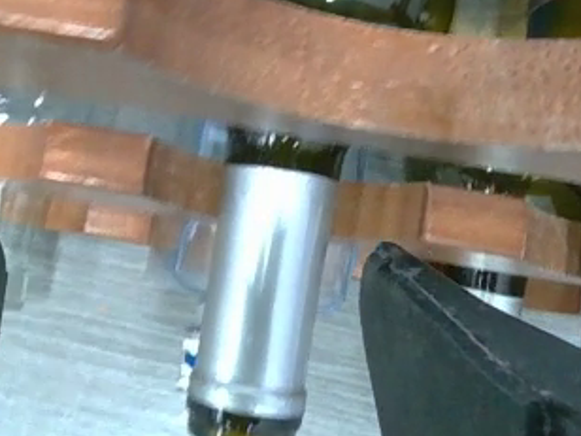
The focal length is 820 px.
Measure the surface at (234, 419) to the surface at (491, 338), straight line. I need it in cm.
10.4
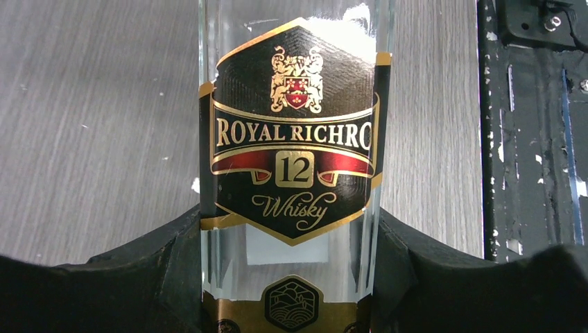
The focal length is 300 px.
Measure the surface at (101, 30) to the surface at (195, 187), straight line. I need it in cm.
13.0
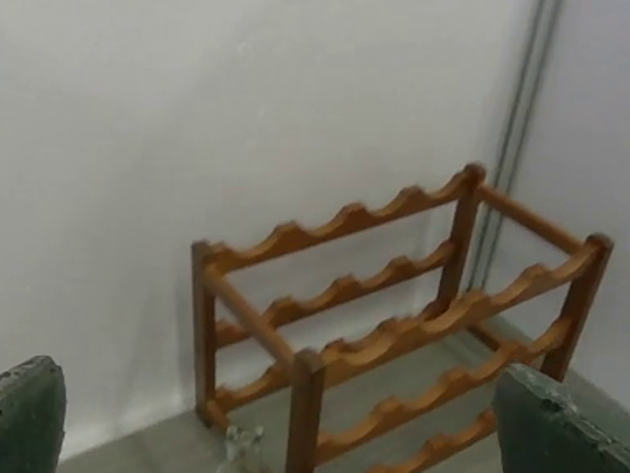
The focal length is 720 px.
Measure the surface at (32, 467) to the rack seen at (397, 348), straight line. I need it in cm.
58.9
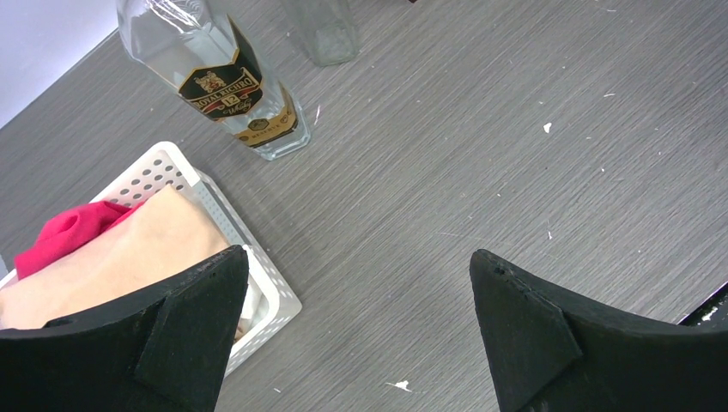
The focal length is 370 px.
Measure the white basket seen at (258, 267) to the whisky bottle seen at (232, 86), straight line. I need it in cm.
14.5
